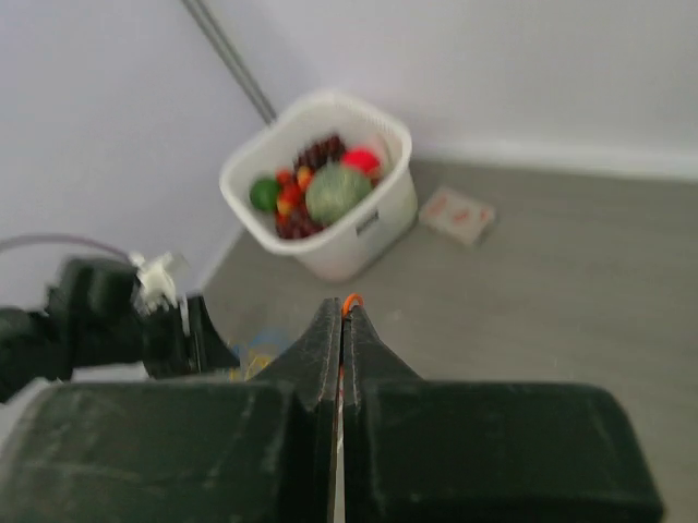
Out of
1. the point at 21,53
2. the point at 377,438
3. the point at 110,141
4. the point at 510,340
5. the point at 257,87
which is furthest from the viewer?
the point at 257,87

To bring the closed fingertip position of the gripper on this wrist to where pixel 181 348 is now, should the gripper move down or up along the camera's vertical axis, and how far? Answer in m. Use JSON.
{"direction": "down", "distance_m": 0.083}

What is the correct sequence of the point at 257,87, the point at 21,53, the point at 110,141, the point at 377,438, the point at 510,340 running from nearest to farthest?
the point at 377,438 < the point at 510,340 < the point at 21,53 < the point at 110,141 < the point at 257,87

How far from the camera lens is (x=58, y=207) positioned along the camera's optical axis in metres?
0.701

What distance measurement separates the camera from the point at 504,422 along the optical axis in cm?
3.3

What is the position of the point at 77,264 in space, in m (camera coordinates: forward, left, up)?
(0.419, 0.270, -0.003)

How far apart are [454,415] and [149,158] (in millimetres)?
890

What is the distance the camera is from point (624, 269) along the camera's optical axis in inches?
22.23

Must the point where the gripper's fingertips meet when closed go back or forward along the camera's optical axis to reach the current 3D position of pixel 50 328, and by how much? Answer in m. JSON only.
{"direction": "forward", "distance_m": 0.258}

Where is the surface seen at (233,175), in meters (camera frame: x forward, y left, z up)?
(0.818, 0.224, 0.163)

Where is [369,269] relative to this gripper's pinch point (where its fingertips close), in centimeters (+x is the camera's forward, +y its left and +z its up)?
(58.7, -3.4, 0.3)

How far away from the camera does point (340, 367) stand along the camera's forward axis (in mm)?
90

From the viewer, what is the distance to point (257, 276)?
32.99 inches

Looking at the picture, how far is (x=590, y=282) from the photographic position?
57.3 cm

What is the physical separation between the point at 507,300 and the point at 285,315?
0.373 meters

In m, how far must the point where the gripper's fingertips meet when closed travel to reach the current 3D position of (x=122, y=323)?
0.381

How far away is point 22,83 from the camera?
0.629 m

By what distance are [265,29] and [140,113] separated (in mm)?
279

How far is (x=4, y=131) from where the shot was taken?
2.050 feet

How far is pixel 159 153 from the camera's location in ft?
2.689

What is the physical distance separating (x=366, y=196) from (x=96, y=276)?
0.429 m

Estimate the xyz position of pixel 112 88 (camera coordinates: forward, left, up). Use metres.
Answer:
(0.728, 0.410, 0.297)

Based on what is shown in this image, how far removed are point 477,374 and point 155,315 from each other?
407 mm

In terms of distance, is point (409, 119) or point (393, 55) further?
point (409, 119)

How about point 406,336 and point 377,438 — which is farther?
point 406,336

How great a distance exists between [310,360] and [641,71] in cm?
64.8

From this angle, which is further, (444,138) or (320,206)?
(444,138)
